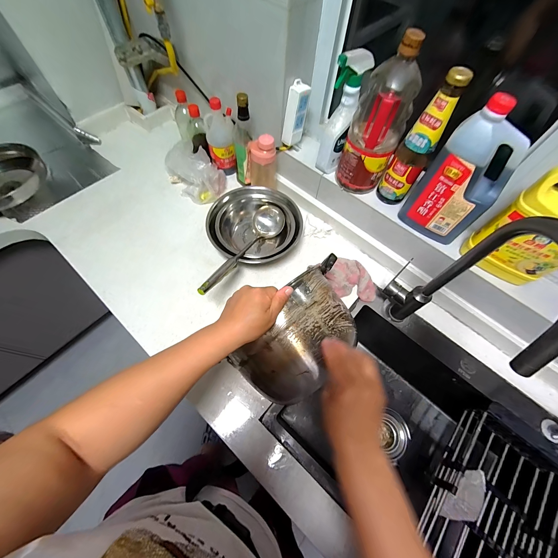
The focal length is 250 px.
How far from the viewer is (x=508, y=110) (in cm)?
38.8

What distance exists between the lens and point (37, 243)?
77.8 centimetres

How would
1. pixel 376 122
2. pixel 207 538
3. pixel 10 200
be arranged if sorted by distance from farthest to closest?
pixel 10 200
pixel 376 122
pixel 207 538

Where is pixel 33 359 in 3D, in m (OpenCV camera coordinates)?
(-1.107, 0.364, 1.118)

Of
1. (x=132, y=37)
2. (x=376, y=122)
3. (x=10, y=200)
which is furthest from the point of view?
(x=132, y=37)

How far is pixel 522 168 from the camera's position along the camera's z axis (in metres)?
0.459

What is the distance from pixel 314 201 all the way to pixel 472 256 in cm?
44.5

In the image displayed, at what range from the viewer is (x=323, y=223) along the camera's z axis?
2.333 feet

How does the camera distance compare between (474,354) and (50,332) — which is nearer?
(474,354)

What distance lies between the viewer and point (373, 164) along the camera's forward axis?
550mm

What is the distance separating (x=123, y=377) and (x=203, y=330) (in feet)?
0.335

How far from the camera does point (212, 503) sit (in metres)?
0.349

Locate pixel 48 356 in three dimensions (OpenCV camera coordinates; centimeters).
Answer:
(-108.0, 36.1, 116.2)

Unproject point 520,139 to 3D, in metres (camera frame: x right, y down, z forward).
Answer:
(0.395, -0.229, 0.407)

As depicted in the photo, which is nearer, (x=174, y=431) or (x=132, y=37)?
(x=132, y=37)

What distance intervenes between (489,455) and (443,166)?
2.192 feet

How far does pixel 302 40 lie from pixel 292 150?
0.225 meters

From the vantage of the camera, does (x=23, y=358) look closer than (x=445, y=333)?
No

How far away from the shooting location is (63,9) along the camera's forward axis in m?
0.707

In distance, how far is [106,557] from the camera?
6.87 inches

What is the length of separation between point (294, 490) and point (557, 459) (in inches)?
20.68

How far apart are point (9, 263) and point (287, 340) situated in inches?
38.38

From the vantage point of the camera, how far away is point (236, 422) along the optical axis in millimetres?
1066
